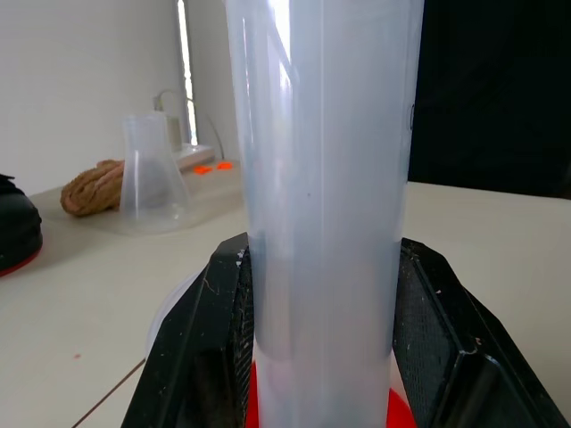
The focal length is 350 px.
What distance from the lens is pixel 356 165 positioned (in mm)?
67

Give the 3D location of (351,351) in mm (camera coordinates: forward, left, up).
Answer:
(79, -16, -30)

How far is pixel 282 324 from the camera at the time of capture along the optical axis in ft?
0.262

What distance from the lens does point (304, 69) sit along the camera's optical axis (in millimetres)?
64

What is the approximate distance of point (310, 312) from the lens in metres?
0.076

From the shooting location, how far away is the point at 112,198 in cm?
45.5

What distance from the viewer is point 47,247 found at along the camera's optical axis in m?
0.370

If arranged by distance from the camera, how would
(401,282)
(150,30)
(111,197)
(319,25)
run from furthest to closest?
1. (150,30)
2. (111,197)
3. (401,282)
4. (319,25)

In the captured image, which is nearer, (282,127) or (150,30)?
(282,127)

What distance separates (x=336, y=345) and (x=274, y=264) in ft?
0.075

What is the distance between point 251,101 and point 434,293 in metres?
0.052

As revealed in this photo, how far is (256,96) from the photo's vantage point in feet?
0.228

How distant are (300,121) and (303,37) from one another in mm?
15

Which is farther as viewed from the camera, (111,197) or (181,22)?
(181,22)

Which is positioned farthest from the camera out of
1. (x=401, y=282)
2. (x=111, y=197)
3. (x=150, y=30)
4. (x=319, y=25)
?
(x=150, y=30)

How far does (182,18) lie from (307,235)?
0.970 m

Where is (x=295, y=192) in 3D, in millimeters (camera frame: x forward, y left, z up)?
(70, -3, 5)

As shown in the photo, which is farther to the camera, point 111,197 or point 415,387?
point 111,197

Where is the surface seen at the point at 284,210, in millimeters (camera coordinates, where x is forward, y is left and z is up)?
(72, -1, 1)

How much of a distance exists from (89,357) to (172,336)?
206 millimetres

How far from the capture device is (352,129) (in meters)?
0.066

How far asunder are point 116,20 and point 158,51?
12.9 centimetres

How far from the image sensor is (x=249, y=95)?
0.232 feet
